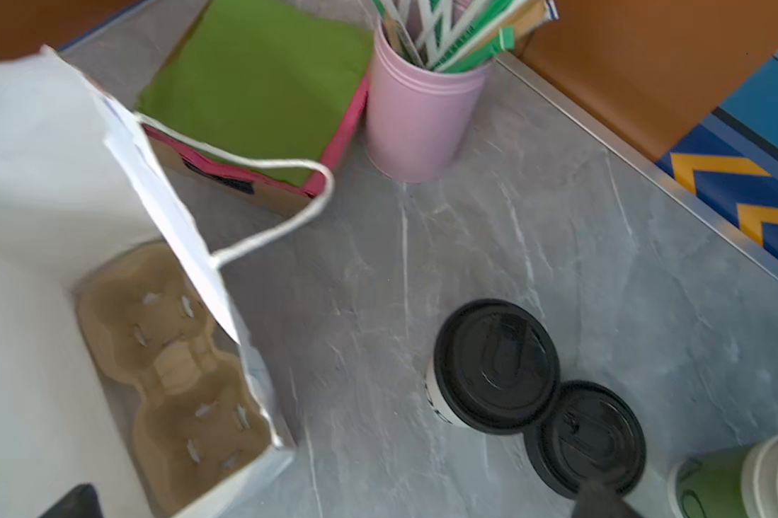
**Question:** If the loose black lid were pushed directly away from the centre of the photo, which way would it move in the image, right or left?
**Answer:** right

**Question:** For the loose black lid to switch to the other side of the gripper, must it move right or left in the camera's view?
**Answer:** left

